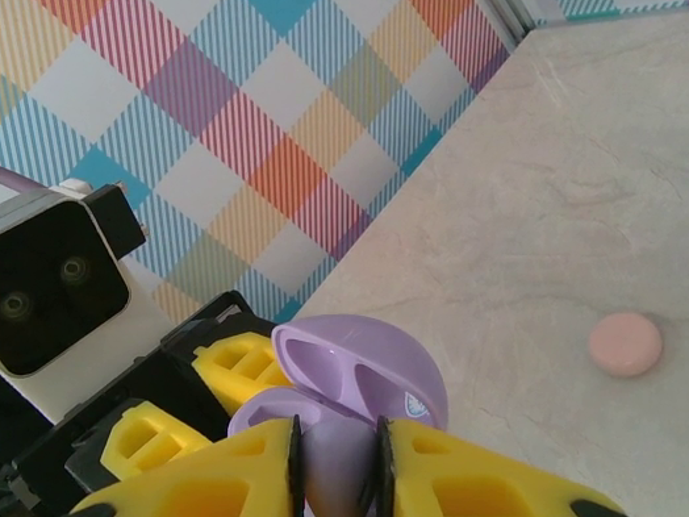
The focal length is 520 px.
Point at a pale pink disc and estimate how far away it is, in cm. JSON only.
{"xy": [625, 342], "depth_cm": 37.1}
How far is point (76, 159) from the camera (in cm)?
61.8
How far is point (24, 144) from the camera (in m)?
0.591
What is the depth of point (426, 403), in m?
0.099
